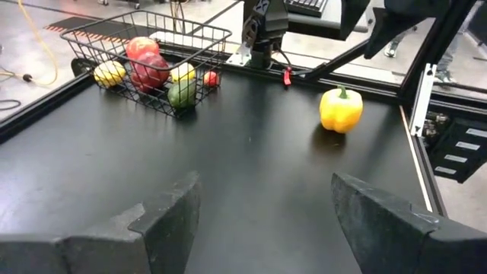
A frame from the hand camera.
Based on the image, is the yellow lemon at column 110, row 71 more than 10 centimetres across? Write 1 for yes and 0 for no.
0
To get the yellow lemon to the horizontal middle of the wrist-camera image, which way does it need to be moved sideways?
Right
